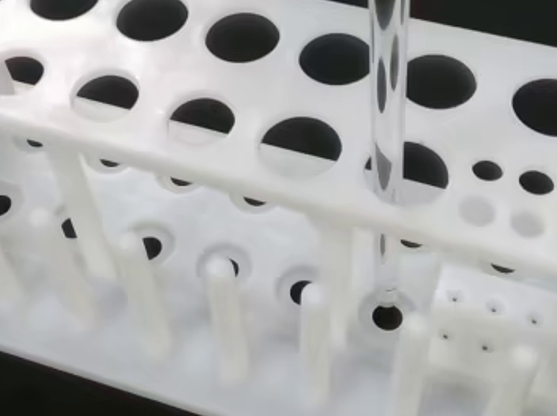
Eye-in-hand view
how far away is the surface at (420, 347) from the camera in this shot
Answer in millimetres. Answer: The surface at (420, 347) sits 255 mm from the camera.
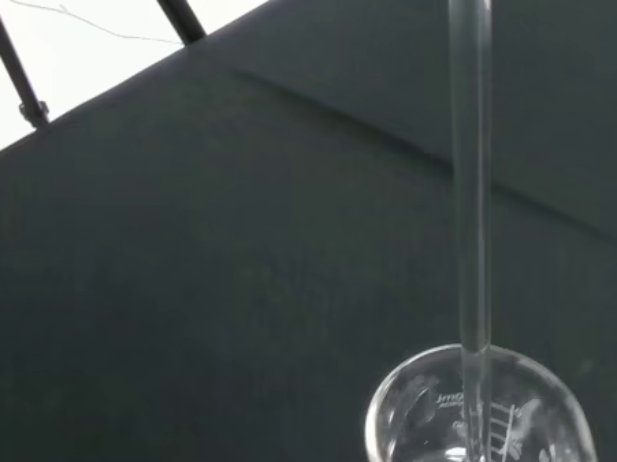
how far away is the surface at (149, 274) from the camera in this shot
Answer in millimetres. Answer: The surface at (149, 274) sits 455 mm from the camera.
